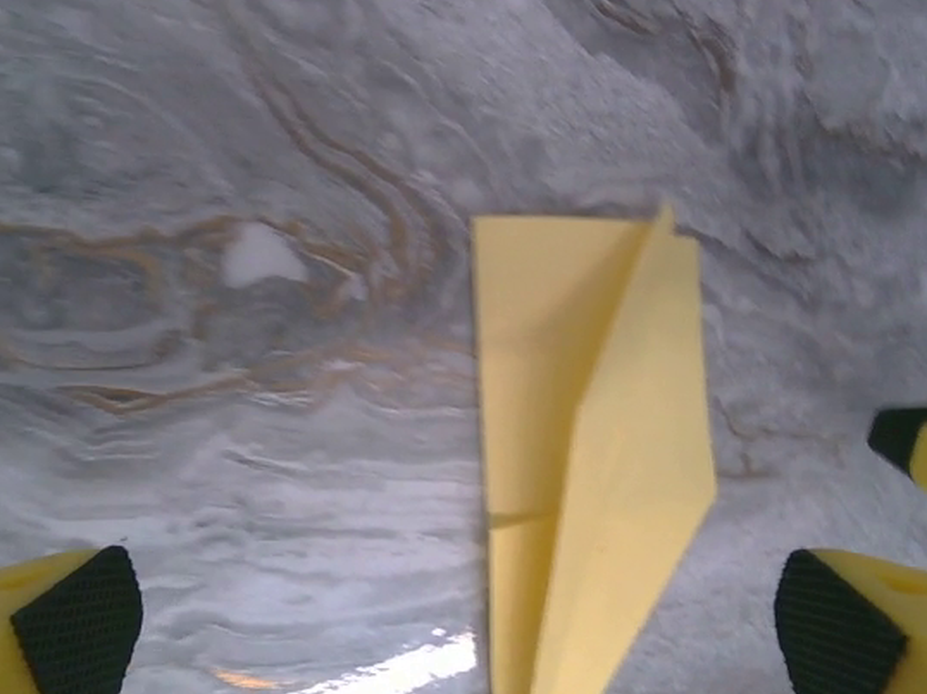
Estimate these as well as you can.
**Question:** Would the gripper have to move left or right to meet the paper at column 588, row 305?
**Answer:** Relative to my fingers, the paper at column 588, row 305 is on my right.

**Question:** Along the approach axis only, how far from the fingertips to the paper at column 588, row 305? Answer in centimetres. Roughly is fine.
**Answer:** To be level with the paper at column 588, row 305, the gripper must still advance 14 centimetres.

